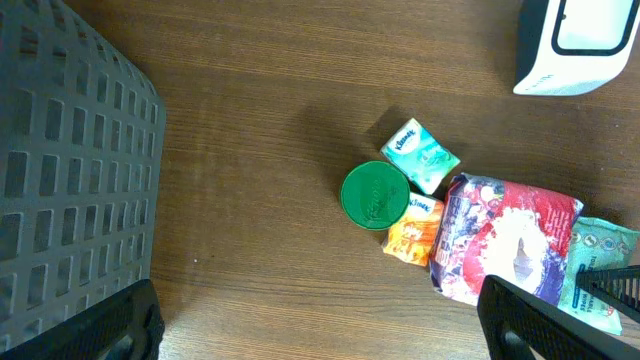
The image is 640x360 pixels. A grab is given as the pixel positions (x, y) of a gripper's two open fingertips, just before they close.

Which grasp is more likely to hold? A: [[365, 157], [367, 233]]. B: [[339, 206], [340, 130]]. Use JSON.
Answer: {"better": "A", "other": "finger_hits_object"}

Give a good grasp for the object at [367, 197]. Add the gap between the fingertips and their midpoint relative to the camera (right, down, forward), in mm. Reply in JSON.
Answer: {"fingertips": [[365, 235], [378, 153]], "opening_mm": 87, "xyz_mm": [52, 14, 338]}

